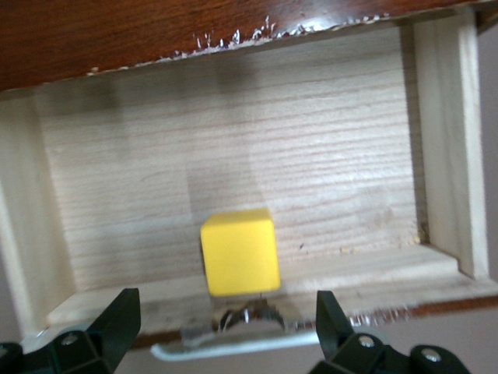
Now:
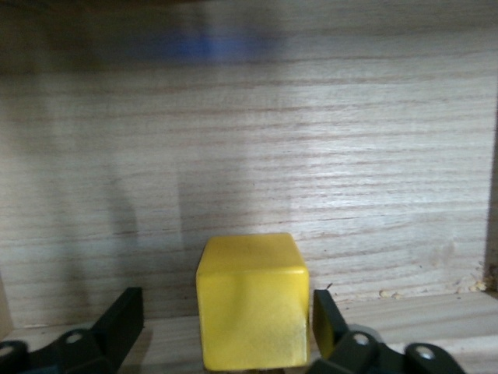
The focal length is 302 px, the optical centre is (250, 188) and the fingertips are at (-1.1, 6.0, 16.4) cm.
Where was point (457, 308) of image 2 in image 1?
[395, 253]
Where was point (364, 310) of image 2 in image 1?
[327, 261]
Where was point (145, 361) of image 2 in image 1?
[170, 299]
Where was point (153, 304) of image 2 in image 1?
[174, 267]
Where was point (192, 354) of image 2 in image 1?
[201, 292]
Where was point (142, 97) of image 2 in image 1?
[160, 120]
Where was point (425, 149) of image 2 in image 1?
[359, 140]
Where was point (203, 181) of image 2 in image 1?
[204, 174]
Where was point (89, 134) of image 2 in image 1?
[126, 148]
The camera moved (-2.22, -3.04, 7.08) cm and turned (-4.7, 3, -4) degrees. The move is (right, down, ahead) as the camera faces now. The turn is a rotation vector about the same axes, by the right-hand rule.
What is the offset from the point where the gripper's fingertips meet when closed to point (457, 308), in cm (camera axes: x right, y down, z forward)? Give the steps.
Same point in image 1: (395, 253)
Lens distortion: small
Without the rotation = (395, 253) rotated by (4.7, -3, 4) degrees = (370, 235)
Shift in x = 370 - 457 = -87 px
Pixels from centre = 370 - 250 = 120 px
Depth = (focal length * move right - pixels from centre * move ahead) / shift = (302 * (-2.22) - 120 * 7.08) / (-87) = (-670.44 - 849.6) / (-87) = -1520.04 / (-87) = 17.5 cm
Right of the camera = (x - centre x) * depth / focal length = (457 - 250) * 17.5 / 302 = 12.0 cm
Down from the camera = (y - centre y) * depth / focal length = (308 - 188) * 17.5 / 302 = 7.0 cm
From the fingertips = (right, down, depth) - fingertips = (12.0, 7.0, 17.5) - (-1.1, 6.0, 16.4) = (13.1, 1.0, 1.1) cm
Between the fingers? no
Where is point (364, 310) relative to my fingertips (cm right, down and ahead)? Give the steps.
Same point in image 1: (327, 261)
Lens distortion: small
Without the rotation = (327, 261) rotated by (4.7, -3, 4) degrees = (305, 239)
Shift in y = 239 - 310 = -71 px
Pixels from centre = 239 - 188 = 51 px
Depth = (focal length * move down - pixels from centre * move ahead) / shift = (302 * (-3.04) - 51 * 7.08) / (-71) = (-918.08 - 361.08) / (-71) = -1279.16 / (-71) = 18.0 cm
Right of the camera = (x - centre x) * depth / focal length = (364 - 250) * 18.0 / 302 = 6.8 cm
Down from the camera = (y - centre y) * depth / focal length = (310 - 188) * 18.0 / 302 = 7.3 cm
From the fingertips = (right, down, depth) - fingertips = (6.8, 7.3, 18.0) - (-1.1, 6.0, 16.4) = (7.9, 1.3, 1.6) cm
Between the fingers? no
